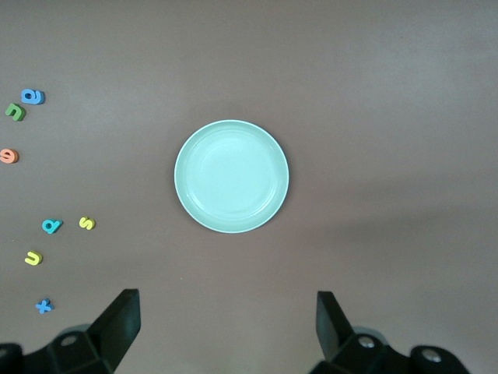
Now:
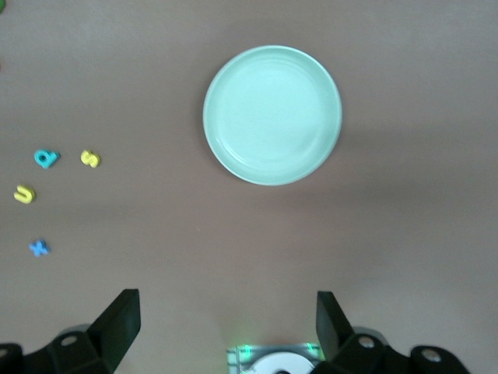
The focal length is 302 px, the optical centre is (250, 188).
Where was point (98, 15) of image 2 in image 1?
[91, 112]
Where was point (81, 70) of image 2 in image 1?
[79, 153]
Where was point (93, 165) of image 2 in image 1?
[89, 228]
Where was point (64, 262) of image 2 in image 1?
[66, 318]
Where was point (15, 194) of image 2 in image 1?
[26, 258]
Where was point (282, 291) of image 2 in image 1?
[265, 333]
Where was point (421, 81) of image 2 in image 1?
[354, 133]
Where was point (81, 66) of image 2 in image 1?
[79, 150]
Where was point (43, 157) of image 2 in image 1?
[49, 225]
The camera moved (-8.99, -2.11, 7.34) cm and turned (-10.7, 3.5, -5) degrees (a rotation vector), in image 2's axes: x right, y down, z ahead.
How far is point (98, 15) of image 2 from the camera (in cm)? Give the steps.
In image 1: (91, 112)
Lens distortion: small
Without the rotation = (91, 112) rotated by (10.7, -3.5, 5) degrees = (64, 28)
Parallax in x = 64 - 98 = -34 px
Pixels from centre = 64 - 250 = -186 px
Depth = (focal length · move right - pixels from centre · move ahead) / parallax = (302 · (-8.99) - (-186) · 7.34) / (-34) = (-2714.98 - (-1365.24)) / (-34) = -1349.74 / (-34) = 39.7 cm
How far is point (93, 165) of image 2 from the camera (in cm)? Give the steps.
In image 1: (89, 228)
Lens distortion: small
Without the rotation = (89, 228) rotated by (10.7, -3.5, 5) degrees = (64, 156)
Parallax in x = 64 - 93 = -29 px
Pixels from centre = 64 - 250 = -186 px
Depth = (focal length · move right - pixels from centre · move ahead) / parallax = (302 · (-8.99) - (-186) · 7.34) / (-29) = (-2714.98 - (-1365.24)) / (-29) = -1349.74 / (-29) = 46.5 cm
